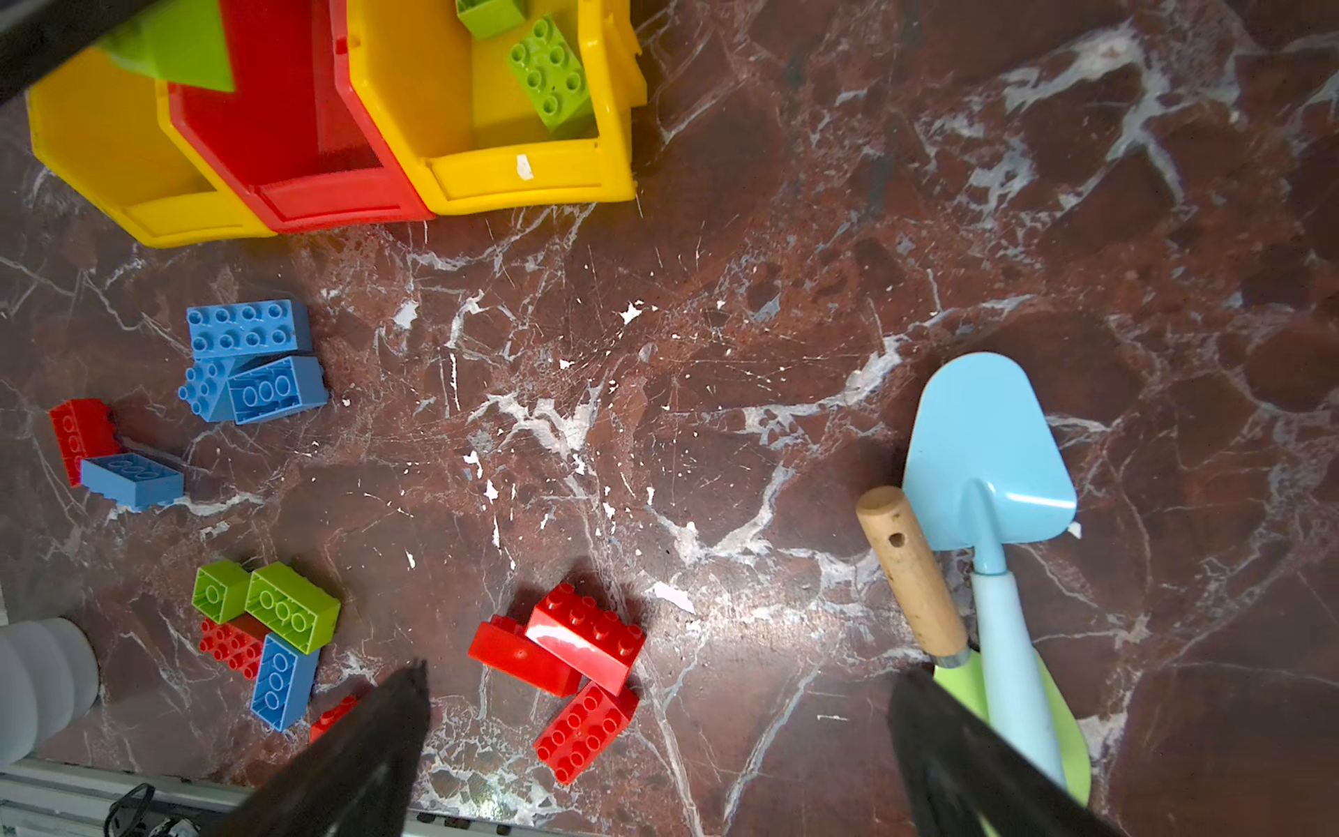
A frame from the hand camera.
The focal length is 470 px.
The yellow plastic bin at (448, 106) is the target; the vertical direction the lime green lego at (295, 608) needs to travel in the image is up.
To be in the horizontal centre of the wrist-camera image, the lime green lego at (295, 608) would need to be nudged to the right.
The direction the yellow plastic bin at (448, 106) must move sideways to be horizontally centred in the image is right.
